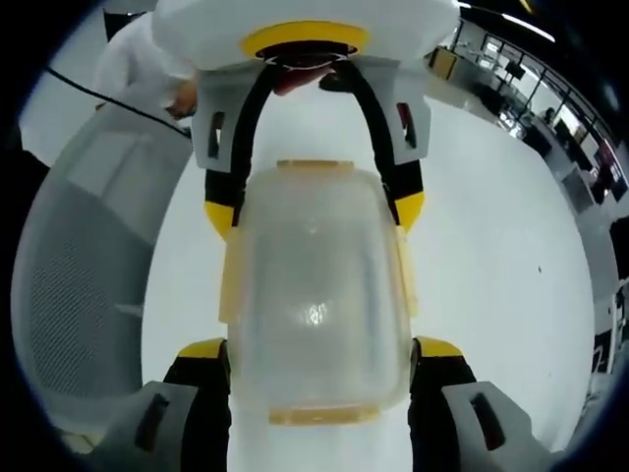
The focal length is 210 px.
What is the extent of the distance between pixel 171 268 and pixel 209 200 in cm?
12.4

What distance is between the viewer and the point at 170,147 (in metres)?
0.243

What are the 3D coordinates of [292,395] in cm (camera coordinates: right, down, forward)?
(-1.9, 11.9, 12.8)

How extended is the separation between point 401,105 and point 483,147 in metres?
0.452

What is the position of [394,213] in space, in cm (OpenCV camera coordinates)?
(5.0, -1.8, 12.7)

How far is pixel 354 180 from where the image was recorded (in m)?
0.205

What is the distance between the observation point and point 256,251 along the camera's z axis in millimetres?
172

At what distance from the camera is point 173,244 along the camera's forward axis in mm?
200

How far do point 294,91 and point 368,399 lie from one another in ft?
1.640

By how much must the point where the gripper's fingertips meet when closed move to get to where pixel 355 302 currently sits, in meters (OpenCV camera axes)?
(0.019, -0.007, 0.034)

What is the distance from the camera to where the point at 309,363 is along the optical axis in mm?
141

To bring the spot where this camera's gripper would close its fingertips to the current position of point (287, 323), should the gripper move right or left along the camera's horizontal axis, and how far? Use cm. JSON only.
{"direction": "left", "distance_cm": 3.4}

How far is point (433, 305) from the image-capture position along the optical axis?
18.4 cm

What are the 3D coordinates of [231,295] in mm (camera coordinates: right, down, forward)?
(-70, 43, 155)

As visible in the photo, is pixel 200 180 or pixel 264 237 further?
pixel 200 180

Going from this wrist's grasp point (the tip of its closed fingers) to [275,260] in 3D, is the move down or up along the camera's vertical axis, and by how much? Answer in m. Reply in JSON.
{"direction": "up", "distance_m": 0.040}

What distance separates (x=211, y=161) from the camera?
0.105 meters

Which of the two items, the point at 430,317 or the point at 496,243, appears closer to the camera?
the point at 430,317

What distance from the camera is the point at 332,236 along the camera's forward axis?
184mm

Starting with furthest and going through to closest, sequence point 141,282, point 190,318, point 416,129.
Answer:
point 141,282 > point 190,318 > point 416,129

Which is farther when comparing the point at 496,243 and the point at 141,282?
the point at 496,243

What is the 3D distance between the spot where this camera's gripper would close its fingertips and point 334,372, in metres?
0.046

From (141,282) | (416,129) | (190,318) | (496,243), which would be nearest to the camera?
(416,129)

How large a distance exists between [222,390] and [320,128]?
13.11 inches

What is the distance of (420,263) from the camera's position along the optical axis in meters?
0.204

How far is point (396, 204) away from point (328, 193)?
0.295 ft

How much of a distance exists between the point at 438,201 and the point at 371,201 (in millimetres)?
119
